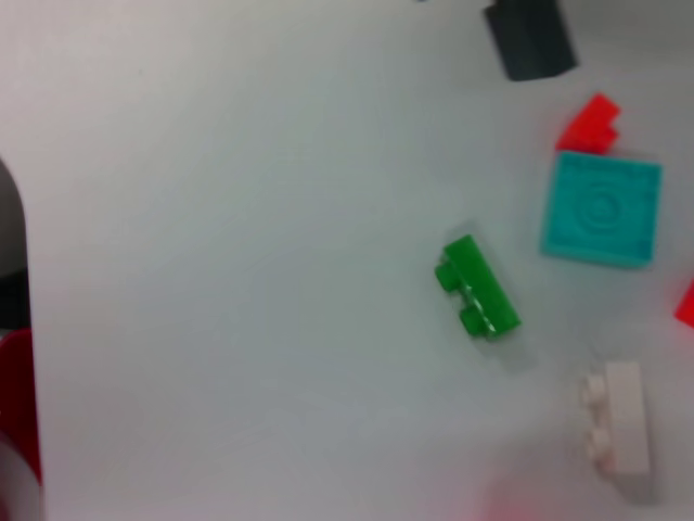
If I'm looking through this camera, how far away is the spot at (x=561, y=338)? Reply in plain English. -> 206 mm from the camera.
The spot at (x=355, y=21) to the spot at (x=283, y=340), how far? Reply in plain English. -> Roughly 113 mm in a straight line.
Give the depth of the spot at (x=582, y=416) relative to the camera. Reply in plain English. -> Roughly 202 mm from the viewpoint.
How far off is the spot at (x=452, y=143) from the spot at (x=582, y=416)? Reply in plain English. -> Looks like 96 mm.
At what distance from the camera does the spot at (x=355, y=21) appear? Reply in plain English. -> Approximately 230 mm.
How much distance separates the camera from the spot at (x=452, y=143)? Reply in plain English. -> Maybe 220 mm.
